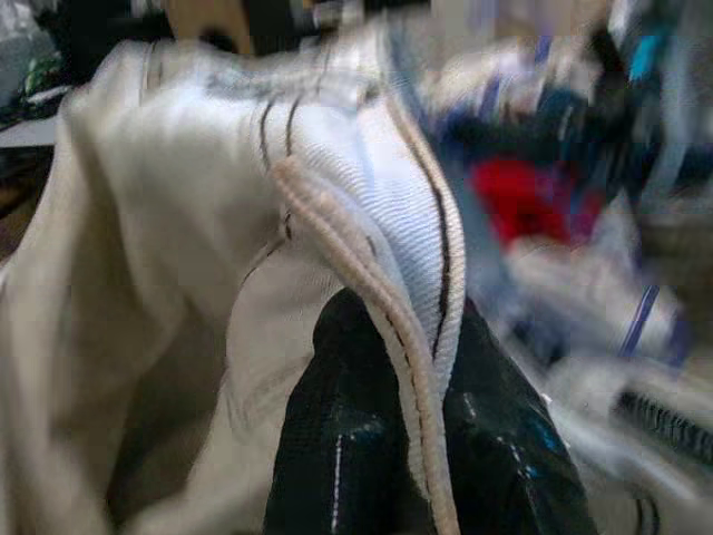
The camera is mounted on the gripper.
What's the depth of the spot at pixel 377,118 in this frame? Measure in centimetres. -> Approximately 9.1 centimetres.
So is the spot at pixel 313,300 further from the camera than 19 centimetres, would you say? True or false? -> False.
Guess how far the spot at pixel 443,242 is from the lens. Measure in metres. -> Approximately 0.067 metres.
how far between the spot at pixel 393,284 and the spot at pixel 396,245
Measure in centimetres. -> Approximately 0.8 centimetres.
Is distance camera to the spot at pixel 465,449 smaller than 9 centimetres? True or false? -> True.
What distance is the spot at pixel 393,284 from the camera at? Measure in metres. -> Approximately 0.061 metres.
